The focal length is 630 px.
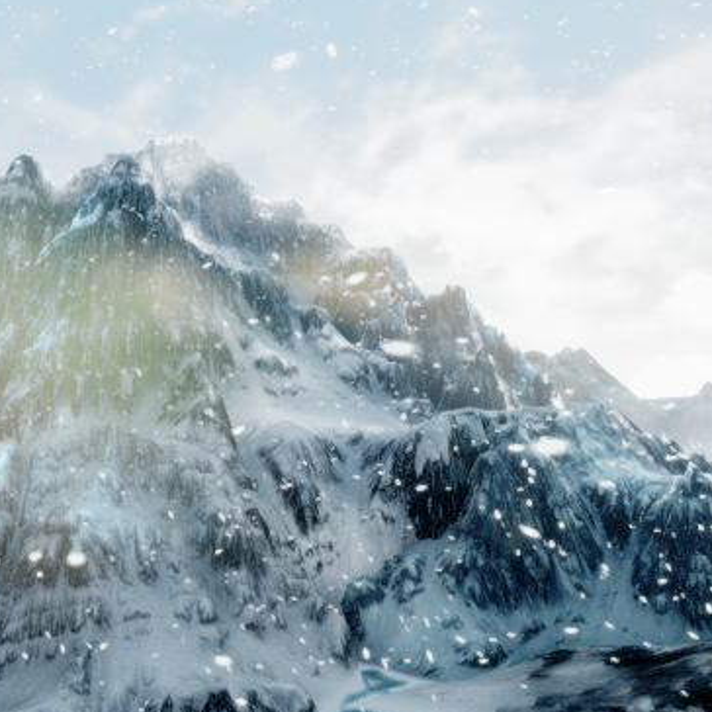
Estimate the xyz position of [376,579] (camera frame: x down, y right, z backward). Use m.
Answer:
(4.80, 0.31, -14.42)

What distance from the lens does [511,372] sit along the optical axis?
122 ft

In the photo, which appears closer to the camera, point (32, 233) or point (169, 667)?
point (169, 667)

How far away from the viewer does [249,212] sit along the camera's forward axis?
1724 inches

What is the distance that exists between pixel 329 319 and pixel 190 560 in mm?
22958

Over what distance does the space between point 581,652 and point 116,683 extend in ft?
25.4

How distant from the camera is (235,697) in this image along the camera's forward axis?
866cm

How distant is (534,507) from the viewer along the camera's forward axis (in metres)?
15.1

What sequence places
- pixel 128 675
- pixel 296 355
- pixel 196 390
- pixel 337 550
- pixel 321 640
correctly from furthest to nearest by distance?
pixel 296 355, pixel 196 390, pixel 337 550, pixel 321 640, pixel 128 675

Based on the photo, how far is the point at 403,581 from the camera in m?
14.2

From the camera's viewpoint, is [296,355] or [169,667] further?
[296,355]

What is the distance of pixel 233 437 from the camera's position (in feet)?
58.2

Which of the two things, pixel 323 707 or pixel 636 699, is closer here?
pixel 636 699

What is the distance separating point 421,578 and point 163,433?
753 centimetres

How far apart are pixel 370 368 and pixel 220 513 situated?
60.9 ft

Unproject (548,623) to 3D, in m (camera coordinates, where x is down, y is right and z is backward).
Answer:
(4.98, 3.49, -13.23)

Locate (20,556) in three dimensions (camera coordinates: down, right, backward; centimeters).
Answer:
(336, -563, -1013)

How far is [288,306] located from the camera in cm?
3503

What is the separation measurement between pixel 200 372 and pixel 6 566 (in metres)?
8.68

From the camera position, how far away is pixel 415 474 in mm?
16154

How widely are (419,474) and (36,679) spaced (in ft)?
31.4

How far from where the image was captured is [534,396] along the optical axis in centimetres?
3610

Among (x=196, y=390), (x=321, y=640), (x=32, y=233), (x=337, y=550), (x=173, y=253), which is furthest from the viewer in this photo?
(x=32, y=233)
